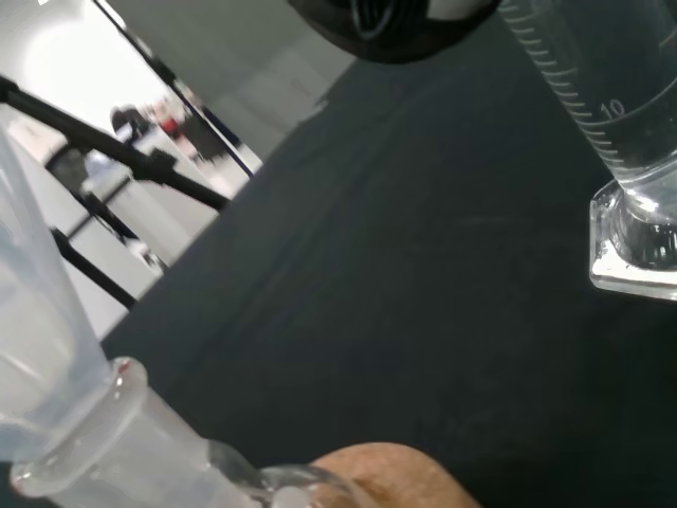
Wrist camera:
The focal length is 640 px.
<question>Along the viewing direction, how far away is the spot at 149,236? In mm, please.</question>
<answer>2295 mm.</answer>
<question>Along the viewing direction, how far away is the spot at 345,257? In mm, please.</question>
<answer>336 mm.</answer>
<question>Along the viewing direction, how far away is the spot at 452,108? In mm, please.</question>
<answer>412 mm.</answer>
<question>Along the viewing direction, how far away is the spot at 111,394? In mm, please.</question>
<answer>103 mm.</answer>
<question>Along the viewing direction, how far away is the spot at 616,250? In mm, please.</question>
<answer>164 mm.</answer>
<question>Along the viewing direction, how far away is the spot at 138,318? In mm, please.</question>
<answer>524 mm.</answer>
